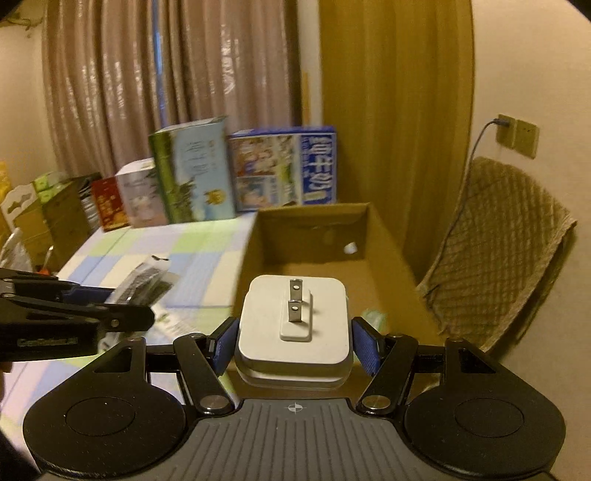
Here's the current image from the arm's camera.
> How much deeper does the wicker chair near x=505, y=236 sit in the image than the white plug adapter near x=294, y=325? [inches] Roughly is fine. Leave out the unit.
17
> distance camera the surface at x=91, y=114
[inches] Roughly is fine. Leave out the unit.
49
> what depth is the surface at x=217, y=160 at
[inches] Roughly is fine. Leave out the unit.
26
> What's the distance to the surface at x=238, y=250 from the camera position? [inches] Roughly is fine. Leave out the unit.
25
